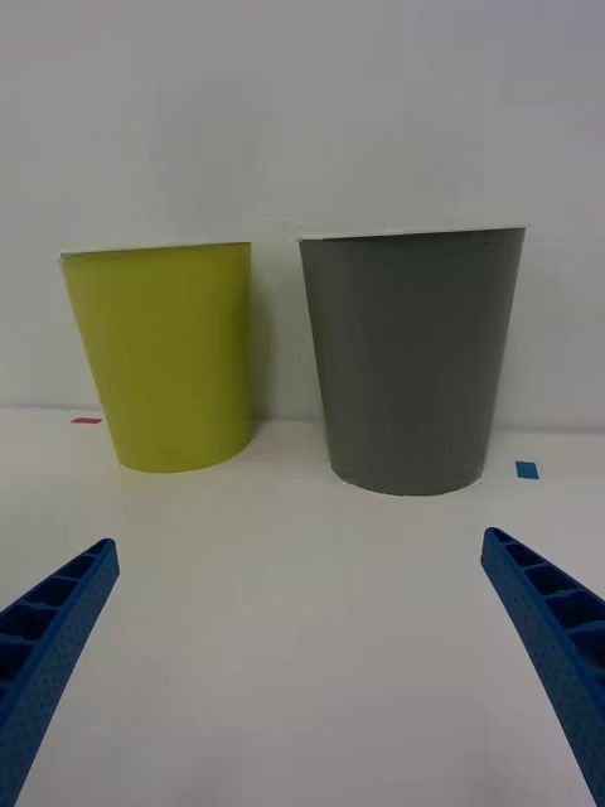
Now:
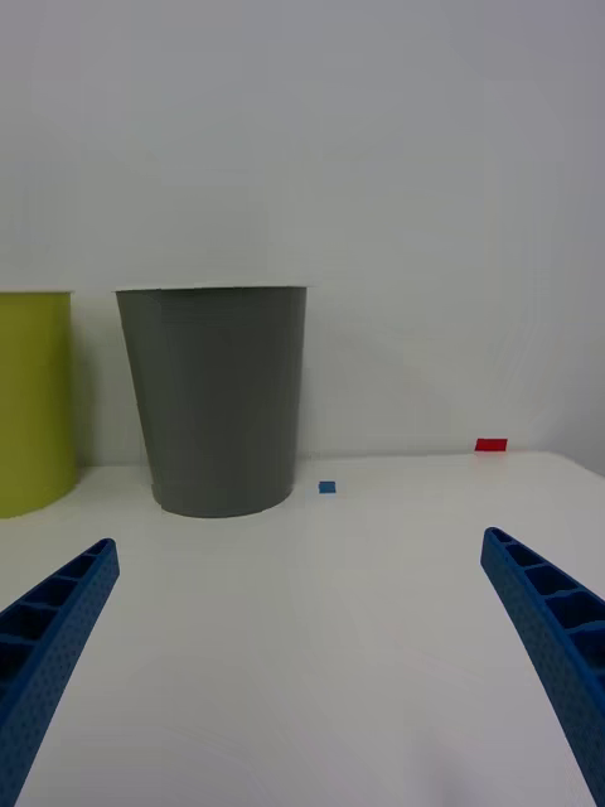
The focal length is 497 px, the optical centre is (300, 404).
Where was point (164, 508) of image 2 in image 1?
[339, 476]
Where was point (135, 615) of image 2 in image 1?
[310, 603]
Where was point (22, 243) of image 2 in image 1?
[206, 192]
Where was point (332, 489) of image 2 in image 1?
[532, 474]
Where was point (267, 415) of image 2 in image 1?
[464, 384]
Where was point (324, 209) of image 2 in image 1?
[549, 123]
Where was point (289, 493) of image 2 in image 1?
[481, 474]
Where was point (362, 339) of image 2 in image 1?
[584, 290]
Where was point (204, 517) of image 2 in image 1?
[383, 492]
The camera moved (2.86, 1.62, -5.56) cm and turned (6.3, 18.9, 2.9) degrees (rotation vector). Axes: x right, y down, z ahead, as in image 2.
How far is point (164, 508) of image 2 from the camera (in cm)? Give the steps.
Match in image 1: (339, 476)
Lens distortion: small
With the camera's turn undone = (339, 476) rotated by (-6.3, -18.9, -2.9) degrees = (176, 538)
Disparity in y = 538 - 508 = 30 px
Pixels from centre = 538 - 404 = 134 px
Depth = (focal length × move down - pixels from centre × move ahead) / disparity = (497 × 1.62 - 134 × (-5.56)) / 30 = (805.14 - (-745.04)) / 30 = 1550.18 / 30 = 51.7 cm
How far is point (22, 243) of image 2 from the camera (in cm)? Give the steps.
Match in image 1: (206, 192)
Lens distortion: small
With the camera's turn undone = (206, 192) rotated by (-6.3, -18.9, -2.9) degrees = (15, 241)
Disparity in x = 15 - 22 = -7 px, too small to triangulate
Depth ≈ 59.9 cm
